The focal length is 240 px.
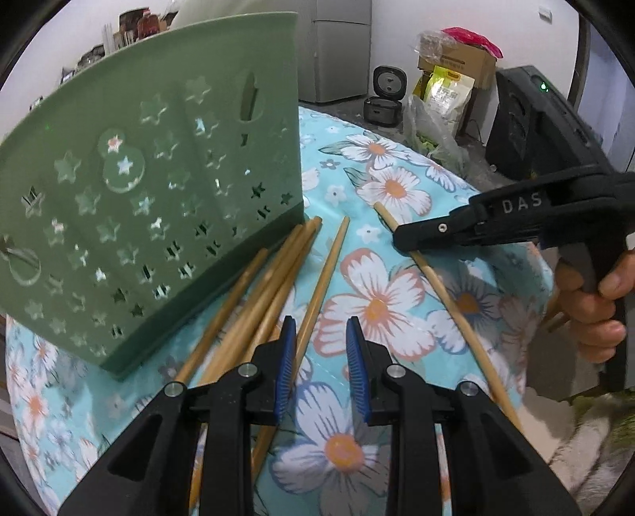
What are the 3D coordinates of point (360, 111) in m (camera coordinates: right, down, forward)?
(0.320, -1.174, 1.550)

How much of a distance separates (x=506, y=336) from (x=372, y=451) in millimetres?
110

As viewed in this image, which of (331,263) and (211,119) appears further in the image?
(331,263)

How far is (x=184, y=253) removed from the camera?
10.3cm

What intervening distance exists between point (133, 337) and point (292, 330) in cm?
8.8

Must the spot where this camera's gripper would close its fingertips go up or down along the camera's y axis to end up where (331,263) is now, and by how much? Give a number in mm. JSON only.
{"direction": "up", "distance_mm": 37}

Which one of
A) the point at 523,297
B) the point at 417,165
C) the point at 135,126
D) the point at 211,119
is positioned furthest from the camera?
the point at 417,165

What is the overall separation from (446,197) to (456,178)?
0.04m

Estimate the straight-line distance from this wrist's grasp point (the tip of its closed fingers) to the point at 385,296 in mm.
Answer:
43

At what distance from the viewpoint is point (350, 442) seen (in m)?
0.09

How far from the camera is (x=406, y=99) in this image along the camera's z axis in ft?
4.58

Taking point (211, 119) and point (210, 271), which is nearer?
point (211, 119)

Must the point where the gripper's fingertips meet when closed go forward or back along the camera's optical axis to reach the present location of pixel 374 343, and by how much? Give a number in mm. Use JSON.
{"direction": "back", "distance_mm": 38}

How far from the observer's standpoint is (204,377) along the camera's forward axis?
0.343 ft

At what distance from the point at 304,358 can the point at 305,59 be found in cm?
202.0

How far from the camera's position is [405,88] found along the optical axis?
1248 millimetres

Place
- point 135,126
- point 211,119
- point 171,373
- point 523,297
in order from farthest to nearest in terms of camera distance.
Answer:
1. point 523,297
2. point 171,373
3. point 211,119
4. point 135,126

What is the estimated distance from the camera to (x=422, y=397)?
6.2cm

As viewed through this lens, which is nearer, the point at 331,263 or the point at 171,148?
the point at 171,148

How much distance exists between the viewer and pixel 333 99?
1659mm

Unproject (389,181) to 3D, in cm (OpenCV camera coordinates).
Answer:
(6.1, -7.2, 19.1)

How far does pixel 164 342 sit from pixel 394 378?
12.2 centimetres

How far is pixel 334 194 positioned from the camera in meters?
0.18

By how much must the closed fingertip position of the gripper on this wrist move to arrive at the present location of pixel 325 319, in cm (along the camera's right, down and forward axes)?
(0.4, -0.8, -0.3)

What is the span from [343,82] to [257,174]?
2.08m

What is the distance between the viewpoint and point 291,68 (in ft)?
0.26

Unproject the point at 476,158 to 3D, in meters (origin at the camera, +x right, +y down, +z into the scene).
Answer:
(1.016, -0.699, 1.206)
